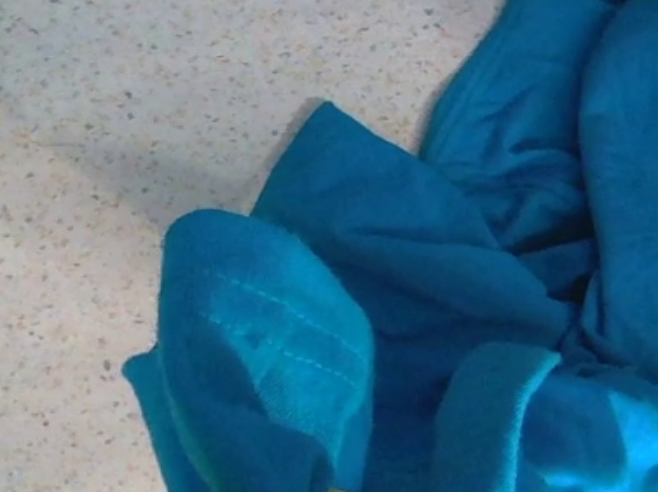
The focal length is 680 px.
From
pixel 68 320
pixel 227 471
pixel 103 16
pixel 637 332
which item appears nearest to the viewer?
pixel 227 471

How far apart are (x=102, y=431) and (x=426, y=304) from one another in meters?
0.172

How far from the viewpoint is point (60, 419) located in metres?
0.325

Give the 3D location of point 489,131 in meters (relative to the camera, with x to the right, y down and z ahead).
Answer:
(0.085, -0.060, 0.369)

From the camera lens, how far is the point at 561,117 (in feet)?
1.225

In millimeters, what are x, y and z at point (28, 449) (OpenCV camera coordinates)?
(-148, 100, 321)

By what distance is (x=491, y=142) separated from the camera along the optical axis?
1.204 feet

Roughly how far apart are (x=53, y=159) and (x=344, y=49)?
0.543 ft

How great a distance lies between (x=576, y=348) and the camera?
1.062 feet

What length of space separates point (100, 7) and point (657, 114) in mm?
294

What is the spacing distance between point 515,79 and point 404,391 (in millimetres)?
179

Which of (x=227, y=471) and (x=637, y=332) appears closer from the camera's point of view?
(x=227, y=471)

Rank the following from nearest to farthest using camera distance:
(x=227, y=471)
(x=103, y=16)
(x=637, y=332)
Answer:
(x=227, y=471)
(x=637, y=332)
(x=103, y=16)

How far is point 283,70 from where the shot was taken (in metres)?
0.368

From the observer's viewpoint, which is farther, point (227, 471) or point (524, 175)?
point (524, 175)

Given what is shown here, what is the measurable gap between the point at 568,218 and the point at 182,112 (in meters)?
0.209

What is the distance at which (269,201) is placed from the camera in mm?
345

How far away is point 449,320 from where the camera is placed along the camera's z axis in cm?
33.2

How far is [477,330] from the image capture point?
329 millimetres

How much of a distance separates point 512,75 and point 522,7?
4.1 centimetres

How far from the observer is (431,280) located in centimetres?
32.8

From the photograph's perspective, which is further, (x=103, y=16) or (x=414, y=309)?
(x=103, y=16)

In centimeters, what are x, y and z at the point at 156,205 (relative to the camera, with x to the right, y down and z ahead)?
(-9.0, -2.1, 34.8)
